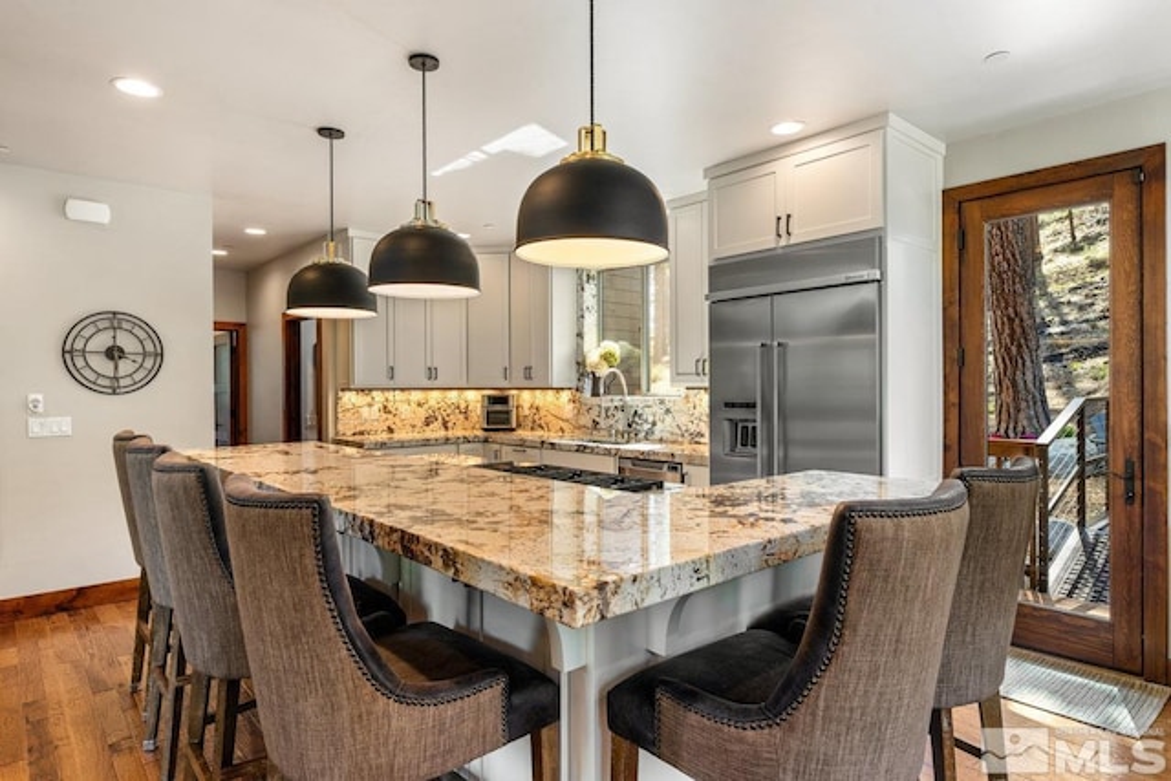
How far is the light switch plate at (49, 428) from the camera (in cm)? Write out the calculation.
Edges: (27, 427), (72, 426)
Actual size ~ 27.1 cm
Size in the image = sqrt((72 - 27)**2 + (427 - 426)**2) = 45 px
Focal length ~ 670 px
Distance from the camera = focal length * actual size / size in the image = 670 * 27.1 / 45 = 403.5 cm
